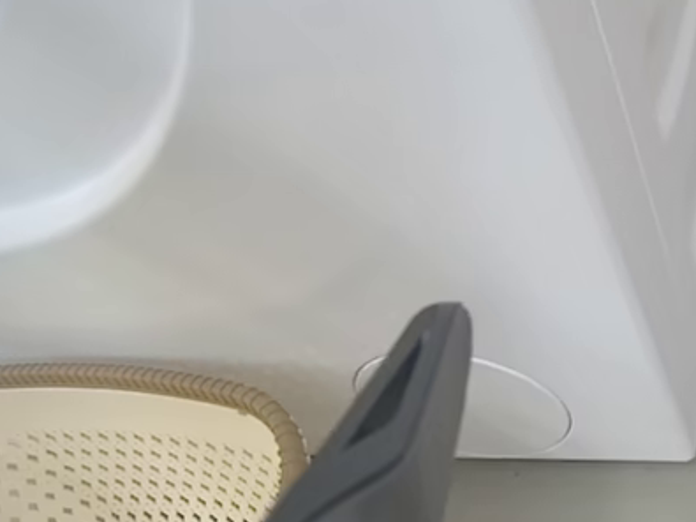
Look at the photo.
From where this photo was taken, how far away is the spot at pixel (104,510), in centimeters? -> 59.2 cm.
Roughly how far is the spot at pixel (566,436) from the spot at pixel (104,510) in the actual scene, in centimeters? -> 30.5 cm.
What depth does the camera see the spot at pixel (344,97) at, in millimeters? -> 276 mm.
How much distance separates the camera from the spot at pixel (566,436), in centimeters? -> 41.5 cm.
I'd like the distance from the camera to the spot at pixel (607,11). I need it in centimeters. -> 28.6 cm.
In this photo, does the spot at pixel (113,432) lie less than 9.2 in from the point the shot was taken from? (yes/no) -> No.
